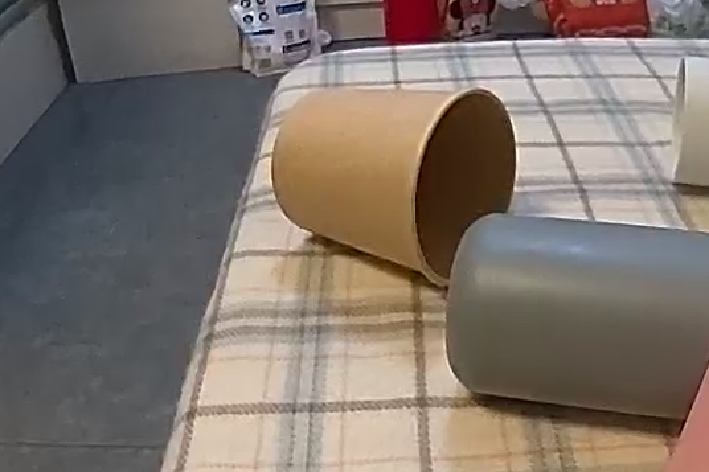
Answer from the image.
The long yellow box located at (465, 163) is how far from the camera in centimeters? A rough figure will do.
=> Not in this picture
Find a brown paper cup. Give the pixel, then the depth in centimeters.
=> (385, 177), 34 cm
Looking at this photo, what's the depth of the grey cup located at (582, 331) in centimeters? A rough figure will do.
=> 27 cm
